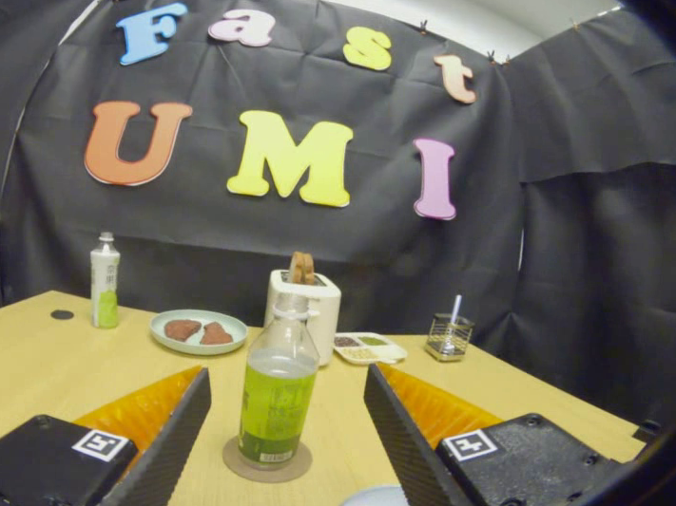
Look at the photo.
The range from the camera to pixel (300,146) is 78.4cm.
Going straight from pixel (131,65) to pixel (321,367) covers 109.1cm.
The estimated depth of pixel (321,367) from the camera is 49.7cm.
